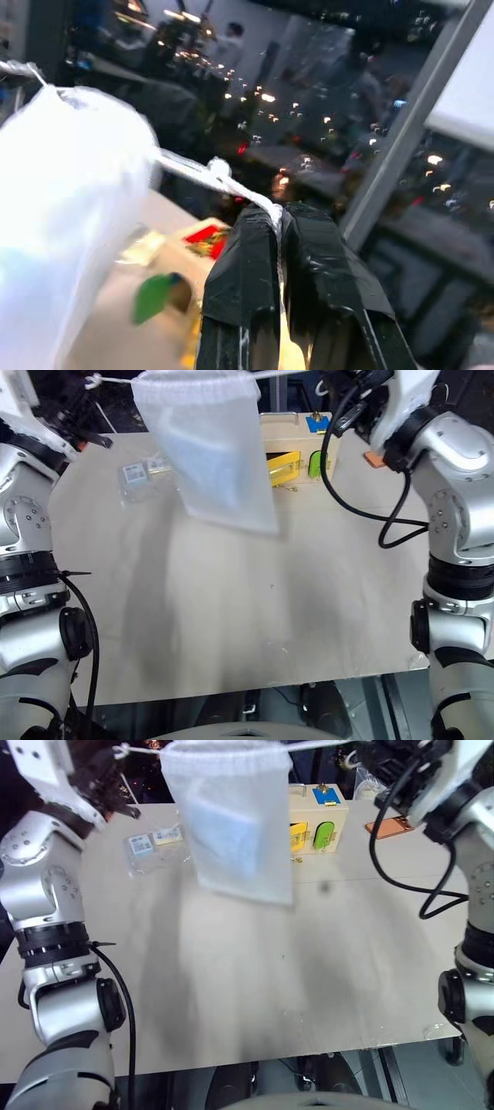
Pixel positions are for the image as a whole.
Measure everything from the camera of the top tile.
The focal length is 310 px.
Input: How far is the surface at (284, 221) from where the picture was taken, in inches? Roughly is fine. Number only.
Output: 3
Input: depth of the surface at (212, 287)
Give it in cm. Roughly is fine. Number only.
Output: 6
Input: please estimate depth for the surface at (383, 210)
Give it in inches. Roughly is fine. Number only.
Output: 35
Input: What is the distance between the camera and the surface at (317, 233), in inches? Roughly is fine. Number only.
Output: 3
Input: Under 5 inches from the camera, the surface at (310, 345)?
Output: yes
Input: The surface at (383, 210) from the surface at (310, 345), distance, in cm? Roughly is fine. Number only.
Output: 91
